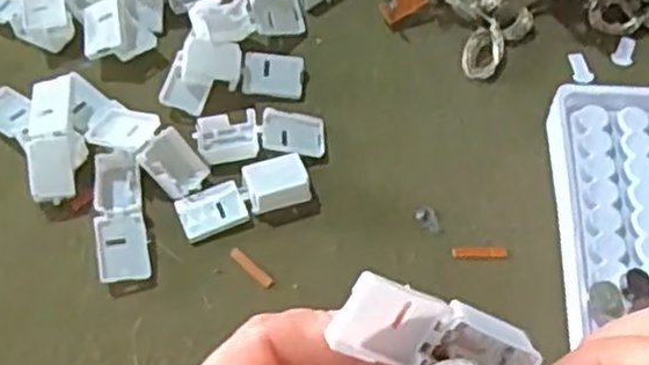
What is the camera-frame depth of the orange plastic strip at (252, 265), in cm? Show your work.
Edges: (231, 250), (272, 286)
True span parallel to the image plane ≈ 2.2 cm
Span in pixels = sqrt((272 - 231)^2 + (286 - 250)^2) = 55 px
Focal length ≈ 780 px
Distance = focal length * true span / span in pixels = 780 * 2.2 / 55 = 31.2 cm
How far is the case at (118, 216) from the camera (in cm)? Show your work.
Edges: (111, 152), (127, 281)
True span parallel to the image plane ≈ 5.3 cm
Span in pixels = sqrt((127 - 111)^2 + (281 - 152)^2) = 130 px
Distance = focal length * true span / span in pixels = 780 * 5.3 / 130 = 31.8 cm
